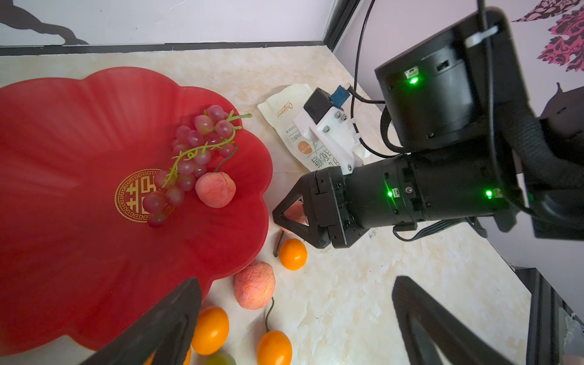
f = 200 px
The in-plane displacement between the gripper axis and the printed paper packet at (284, 110) amounts to 13mm to the left and 23mm up.
The left/right displacement of the red flower-shaped fruit bowl at (79, 158) relative to the tool tip is 219mm to the left.
The axial distance from the jaws to the pink peach at (215, 189) is 124mm.
